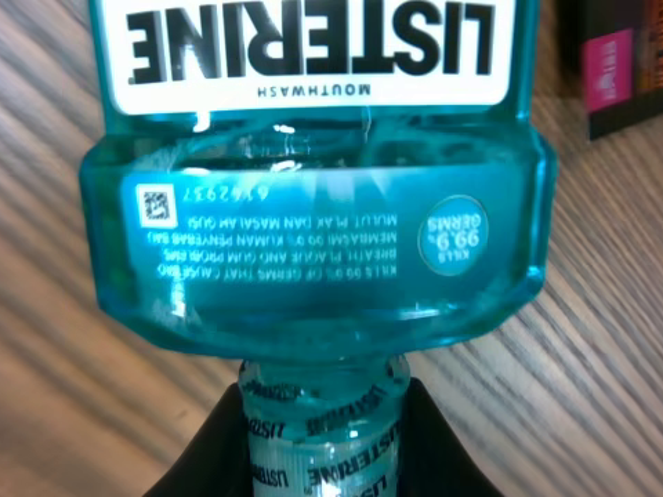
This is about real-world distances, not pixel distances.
Give an estimate of the distance between the point at [437, 140] and the point at [3, 274]. A rough figure will do.

About 107 mm.

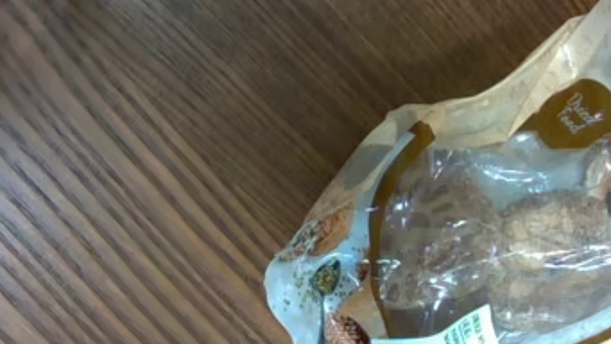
Give an estimate of the distance between the point at [547, 65] and the point at [223, 287]. A rough figure will do.

About 126 mm.

